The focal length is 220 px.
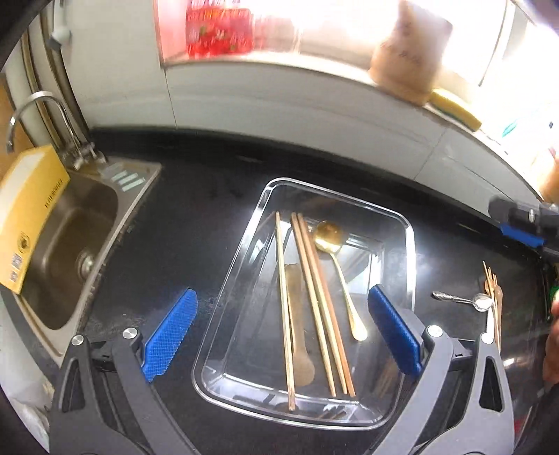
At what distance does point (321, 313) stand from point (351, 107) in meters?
0.27

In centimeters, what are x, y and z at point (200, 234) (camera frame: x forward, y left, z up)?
(28.0, 10.9, -1.0)

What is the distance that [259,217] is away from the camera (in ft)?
0.81

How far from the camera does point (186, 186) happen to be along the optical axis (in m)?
0.32

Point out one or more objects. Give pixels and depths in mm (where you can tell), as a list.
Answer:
- black table (196,224): 288 mm
- clear tray (409,245)
- yellow box (28,217)
- single chopstick (284,308): 228 mm
- wooden spoon (297,322): 225 mm
- gold spoon (341,273): 263 mm

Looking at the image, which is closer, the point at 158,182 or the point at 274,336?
the point at 274,336

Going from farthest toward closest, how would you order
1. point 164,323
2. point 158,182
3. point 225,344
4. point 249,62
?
point 158,182 → point 249,62 → point 225,344 → point 164,323

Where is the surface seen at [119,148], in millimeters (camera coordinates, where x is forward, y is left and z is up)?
(367, 370, 181)

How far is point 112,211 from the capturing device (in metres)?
0.28

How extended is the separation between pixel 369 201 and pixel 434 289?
0.18 m

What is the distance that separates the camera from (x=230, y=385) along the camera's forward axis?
180 mm

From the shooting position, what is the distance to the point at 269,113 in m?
0.29

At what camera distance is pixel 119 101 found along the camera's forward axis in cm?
29.9

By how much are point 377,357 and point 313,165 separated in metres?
0.30

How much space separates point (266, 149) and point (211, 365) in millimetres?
318

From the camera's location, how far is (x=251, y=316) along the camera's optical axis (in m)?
0.23

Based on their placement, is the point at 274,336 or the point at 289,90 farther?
the point at 289,90

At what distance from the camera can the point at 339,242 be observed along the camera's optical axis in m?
0.27
